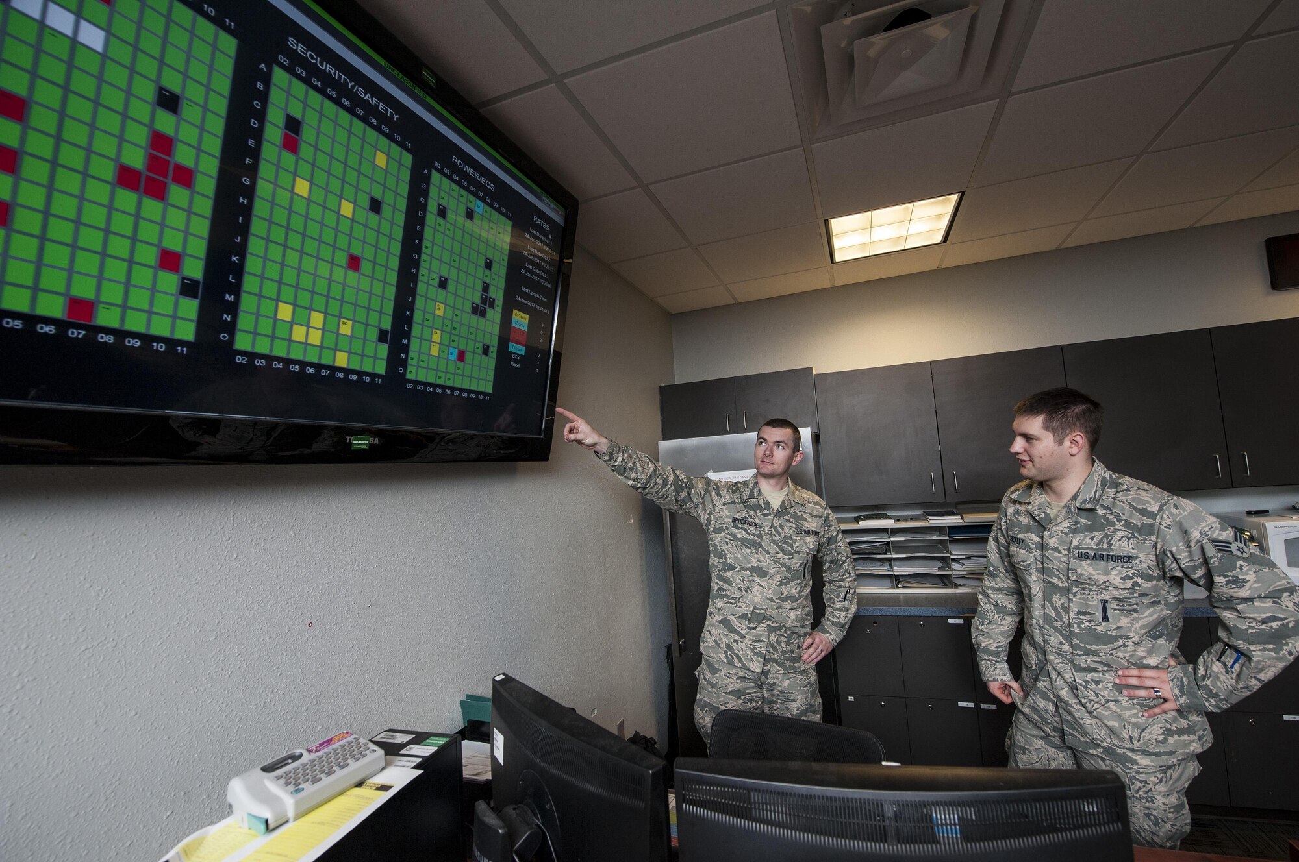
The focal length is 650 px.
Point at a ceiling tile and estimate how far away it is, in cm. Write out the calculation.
Location: (1090, 118)
Opposite edges: (978, 170), (1225, 50)
Apparent size = √((1225 - 978)² + (170 - 50)²) = 275 px
True size ≈ 74.3 cm
Distance = focal length · true size / apparent size = 650 · 74.3 / 275 = 175.6 cm
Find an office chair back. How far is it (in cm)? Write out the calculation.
Location: (788, 740)
Opposite edges: (712, 732), (883, 749)
Apparent size = √((883 - 712)² + (749 - 732)²) = 172 px
True size ≈ 39.3 cm
Distance = focal length · true size / apparent size = 650 · 39.3 / 172 = 148.5 cm
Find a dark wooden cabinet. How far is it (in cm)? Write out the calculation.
Location: (1156, 406)
Opposite edges: (1107, 341), (1216, 487)
Apparent size = √((1216 - 1107)² + (487 - 341)²) = 182 px
True size ≈ 69.7 cm
Distance = focal length · true size / apparent size = 650 · 69.7 / 182 = 248.9 cm
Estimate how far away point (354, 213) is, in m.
1.15
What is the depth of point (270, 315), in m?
1.04
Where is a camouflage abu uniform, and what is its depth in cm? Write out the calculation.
Location: (753, 585)
Opposite edges: (709, 479), (808, 718)
Apparent size = √((808 - 709)² + (718 - 479)²) = 259 px
True size ≈ 83.1 cm
Distance = focal length · true size / apparent size = 650 · 83.1 / 259 = 208.6 cm
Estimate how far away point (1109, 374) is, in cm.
254.7
